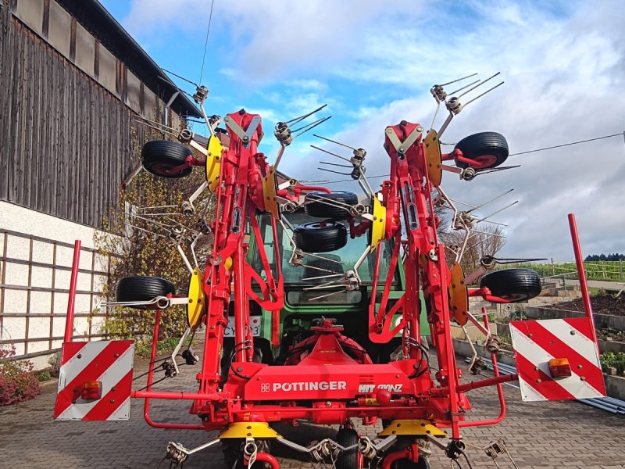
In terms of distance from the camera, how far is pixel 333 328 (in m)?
4.44

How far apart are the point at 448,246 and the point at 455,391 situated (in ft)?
4.58

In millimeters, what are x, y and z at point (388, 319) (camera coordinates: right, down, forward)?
(659, 733, 4371)

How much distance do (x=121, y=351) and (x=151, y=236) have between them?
10454 mm

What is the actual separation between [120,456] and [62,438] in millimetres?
1323

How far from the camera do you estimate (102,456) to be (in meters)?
5.17

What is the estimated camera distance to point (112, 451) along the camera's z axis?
17.6 ft

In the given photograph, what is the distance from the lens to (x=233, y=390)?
367 cm

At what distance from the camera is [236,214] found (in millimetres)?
4195

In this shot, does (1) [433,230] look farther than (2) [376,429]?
No

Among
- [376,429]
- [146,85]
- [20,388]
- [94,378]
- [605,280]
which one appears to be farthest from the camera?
[605,280]

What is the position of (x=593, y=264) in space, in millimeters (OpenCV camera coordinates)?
(15048, 1612, 27078)

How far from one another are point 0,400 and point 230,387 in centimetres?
604

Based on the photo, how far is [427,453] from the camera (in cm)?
371

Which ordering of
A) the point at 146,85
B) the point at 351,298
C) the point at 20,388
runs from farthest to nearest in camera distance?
the point at 146,85, the point at 20,388, the point at 351,298

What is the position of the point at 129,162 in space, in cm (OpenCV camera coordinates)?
(-515, -201, 1420)

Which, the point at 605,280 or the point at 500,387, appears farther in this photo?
the point at 605,280

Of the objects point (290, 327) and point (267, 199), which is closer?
point (267, 199)

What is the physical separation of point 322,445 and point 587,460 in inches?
117

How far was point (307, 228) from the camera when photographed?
4.70 meters

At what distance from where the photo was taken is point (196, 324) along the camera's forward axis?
390cm

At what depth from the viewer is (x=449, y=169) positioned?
13.7 ft

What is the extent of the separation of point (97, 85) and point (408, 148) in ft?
36.2
